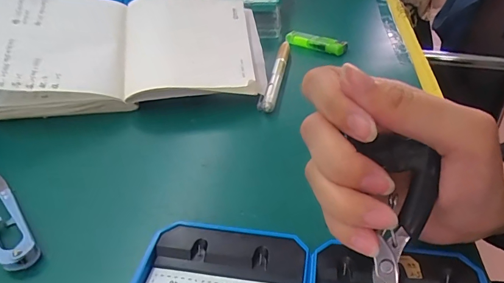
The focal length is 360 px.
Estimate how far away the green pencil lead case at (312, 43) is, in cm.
39.7
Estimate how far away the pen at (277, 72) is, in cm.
35.8
